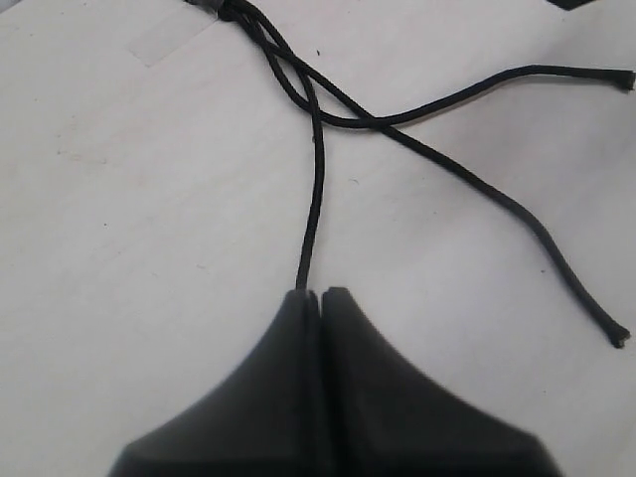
<question>For my depth test, please say which of point [148, 233] and point [242, 31] is the farther object. Answer in JSON.</question>
<answer>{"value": "point [242, 31]"}</answer>
<question>is point [262, 46] behind point [364, 361] depth-wise
Answer in JSON.</question>
<answer>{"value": true}</answer>
<question>Estimate how far point [364, 361] lies from point [148, 233] in the physical scene. [mm] No need to be exact. Answer in JSON.</question>
<answer>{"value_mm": 271}</answer>
<question>What is the direct line distance between point [262, 46] and point [242, 31]? [mm] No need to be exact. Answer in JSON.</question>
<answer>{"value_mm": 27}</answer>
<question>Say the depth of point [491, 102]. [mm] No need to be exact. Answer in JSON.</question>
<answer>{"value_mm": 346}</answer>
<question>What's the spatial distance between point [396, 310] and point [176, 406]? [mm] No need to be exact. Answer in JSON.</question>
<answer>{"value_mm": 139}</answer>
